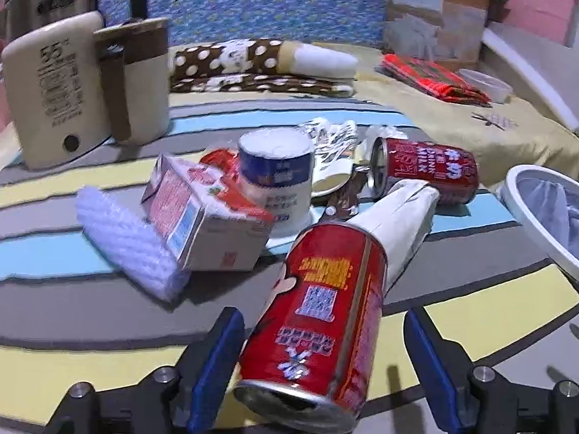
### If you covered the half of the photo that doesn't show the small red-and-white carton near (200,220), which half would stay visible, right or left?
Left.

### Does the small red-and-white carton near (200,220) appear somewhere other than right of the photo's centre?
Yes.

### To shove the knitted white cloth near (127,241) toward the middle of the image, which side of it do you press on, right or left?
Left.

